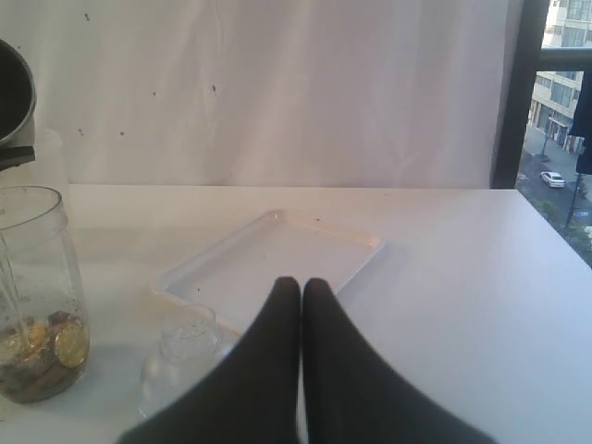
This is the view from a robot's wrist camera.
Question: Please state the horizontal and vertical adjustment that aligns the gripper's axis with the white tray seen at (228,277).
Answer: Left 71 mm, down 184 mm

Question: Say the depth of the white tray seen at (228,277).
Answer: 510 mm

